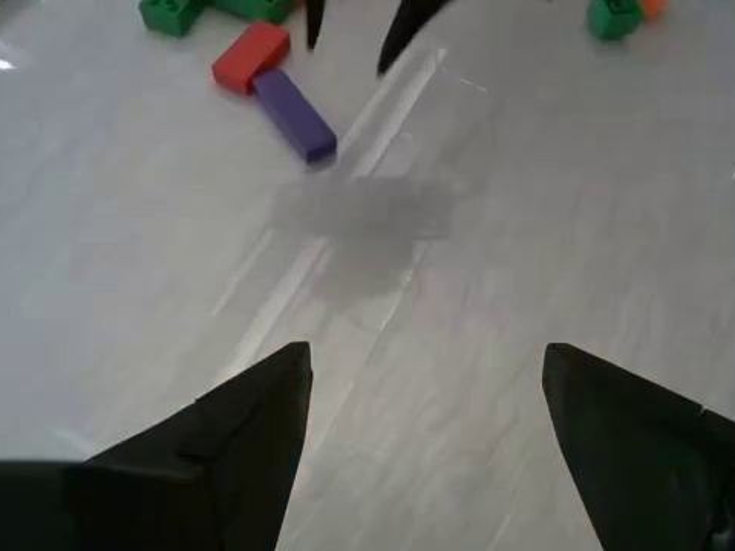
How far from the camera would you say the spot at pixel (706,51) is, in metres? Depth: 0.422 metres.
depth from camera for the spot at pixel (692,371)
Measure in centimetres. The spot at pixel (692,371) sits about 30.2 centimetres away.
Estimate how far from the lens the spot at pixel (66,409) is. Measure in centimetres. It's 26.5 centimetres away.
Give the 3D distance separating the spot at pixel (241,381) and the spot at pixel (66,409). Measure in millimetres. I'd say 235 millimetres.
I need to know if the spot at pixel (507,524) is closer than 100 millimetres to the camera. nope
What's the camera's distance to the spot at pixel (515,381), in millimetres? Estimated at 291 millimetres.
